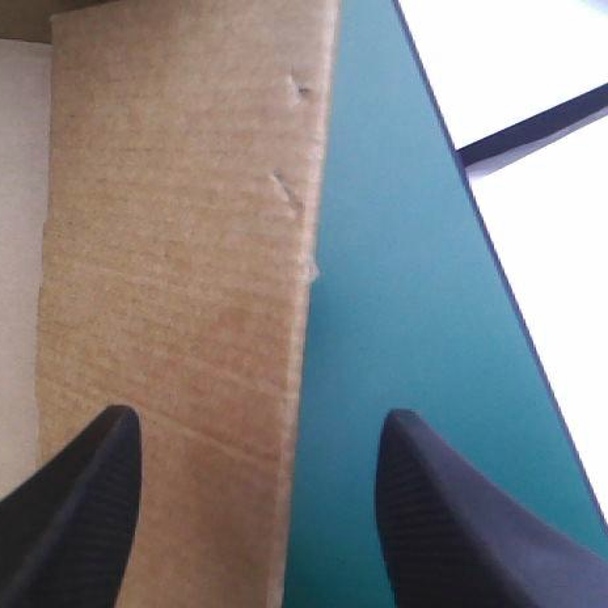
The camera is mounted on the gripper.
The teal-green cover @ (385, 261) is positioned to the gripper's right.
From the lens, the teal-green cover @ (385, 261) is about 20 centimeters away.
